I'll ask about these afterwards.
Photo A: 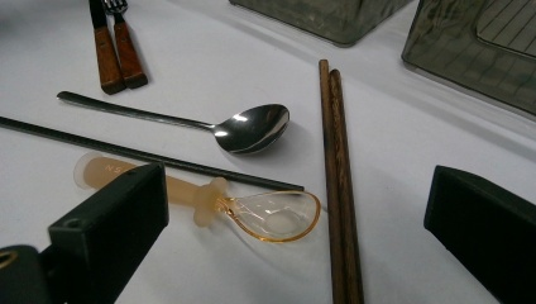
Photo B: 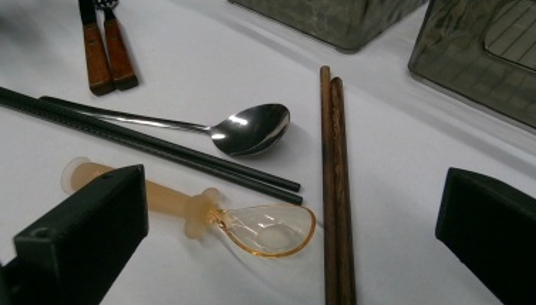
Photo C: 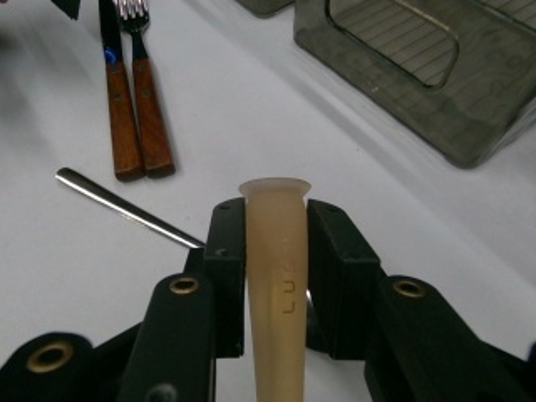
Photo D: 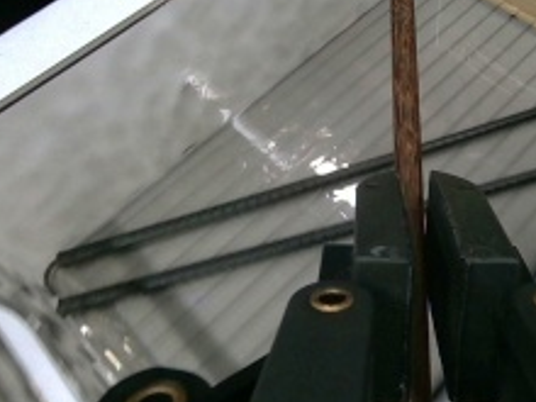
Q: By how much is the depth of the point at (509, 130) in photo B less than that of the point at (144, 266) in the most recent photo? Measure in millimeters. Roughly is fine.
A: 53 millimetres
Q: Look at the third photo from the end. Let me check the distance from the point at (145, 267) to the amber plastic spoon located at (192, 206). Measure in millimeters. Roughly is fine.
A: 33 millimetres
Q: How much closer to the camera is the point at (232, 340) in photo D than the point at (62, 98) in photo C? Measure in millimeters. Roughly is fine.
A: 32 millimetres
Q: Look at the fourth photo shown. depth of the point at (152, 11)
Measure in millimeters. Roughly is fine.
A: 190 millimetres
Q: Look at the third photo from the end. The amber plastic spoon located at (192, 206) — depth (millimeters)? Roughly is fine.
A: 142 millimetres
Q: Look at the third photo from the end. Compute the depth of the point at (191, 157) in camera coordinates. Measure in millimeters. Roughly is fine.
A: 173 millimetres
